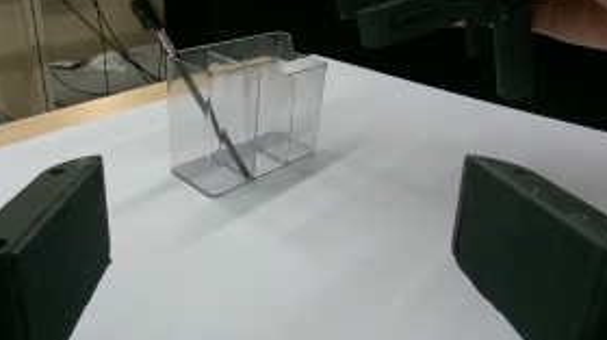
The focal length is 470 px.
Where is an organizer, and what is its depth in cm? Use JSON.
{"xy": [252, 120], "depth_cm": 36.3}
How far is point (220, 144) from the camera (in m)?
0.349
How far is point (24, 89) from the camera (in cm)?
173.6
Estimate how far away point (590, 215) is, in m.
0.074
